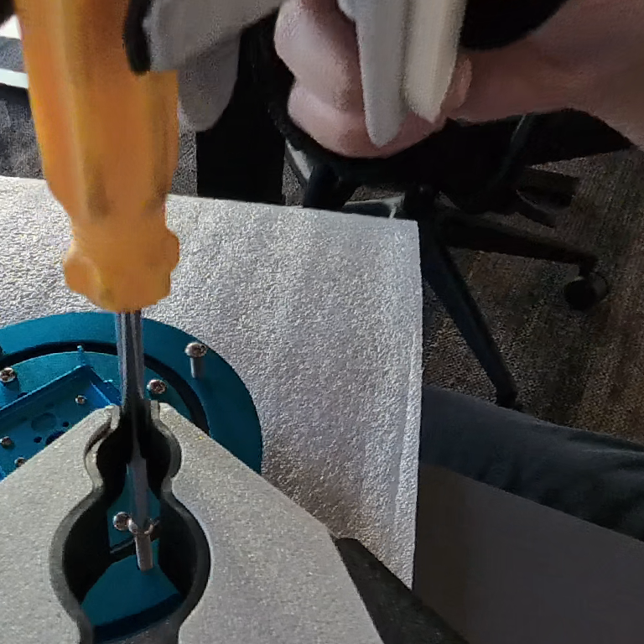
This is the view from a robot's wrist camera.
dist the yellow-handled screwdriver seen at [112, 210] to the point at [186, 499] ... 4.3 centimeters
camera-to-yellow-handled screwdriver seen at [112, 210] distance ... 9.0 centimeters
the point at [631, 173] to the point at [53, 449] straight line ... 186.1 centimeters
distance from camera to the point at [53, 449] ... 10.6 centimeters
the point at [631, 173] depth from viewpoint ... 181.9 centimeters
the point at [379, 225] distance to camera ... 35.0 centimeters
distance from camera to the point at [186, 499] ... 9.9 centimeters
